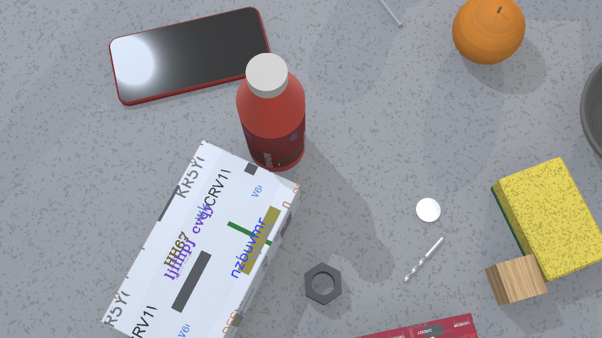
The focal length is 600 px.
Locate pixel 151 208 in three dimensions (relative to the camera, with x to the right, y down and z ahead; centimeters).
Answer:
(-14.1, 3.7, 56.4)

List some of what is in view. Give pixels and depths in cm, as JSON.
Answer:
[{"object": "coin", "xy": [428, 210], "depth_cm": 56.0}, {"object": "box", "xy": [205, 250], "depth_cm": 49.1}, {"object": "sponge", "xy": [549, 218], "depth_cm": 53.0}]

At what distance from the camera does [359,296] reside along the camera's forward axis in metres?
0.540

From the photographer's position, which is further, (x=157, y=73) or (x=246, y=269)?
(x=157, y=73)

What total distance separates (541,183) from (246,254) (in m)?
0.272

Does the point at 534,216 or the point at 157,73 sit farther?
the point at 157,73

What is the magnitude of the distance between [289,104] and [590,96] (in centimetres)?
31.0

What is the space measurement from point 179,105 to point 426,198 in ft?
0.844

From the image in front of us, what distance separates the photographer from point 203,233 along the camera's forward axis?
49.5cm

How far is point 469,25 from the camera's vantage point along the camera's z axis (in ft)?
1.831

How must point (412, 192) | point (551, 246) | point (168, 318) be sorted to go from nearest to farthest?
point (168, 318), point (551, 246), point (412, 192)

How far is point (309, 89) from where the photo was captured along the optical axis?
1.962 feet

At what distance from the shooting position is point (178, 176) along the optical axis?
22.56 inches

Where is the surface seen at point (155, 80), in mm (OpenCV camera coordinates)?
(-144, -88, 593)

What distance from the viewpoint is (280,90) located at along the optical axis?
1.413ft

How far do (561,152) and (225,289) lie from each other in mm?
345

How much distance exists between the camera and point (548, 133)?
1.912ft

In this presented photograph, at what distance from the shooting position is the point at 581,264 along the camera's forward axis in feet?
1.700
